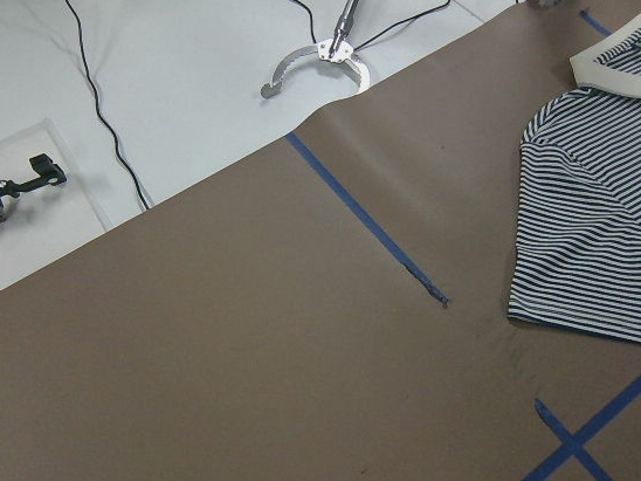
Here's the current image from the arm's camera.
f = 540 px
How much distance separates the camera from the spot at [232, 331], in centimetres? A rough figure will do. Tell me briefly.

The distance between the lens and the spot at [232, 331] is 48 cm.

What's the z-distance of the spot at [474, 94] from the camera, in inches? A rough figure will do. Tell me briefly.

From where the picture was taken, the spot at [474, 94] is about 24 in away.

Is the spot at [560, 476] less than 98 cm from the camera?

Yes

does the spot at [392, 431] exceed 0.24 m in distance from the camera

Yes

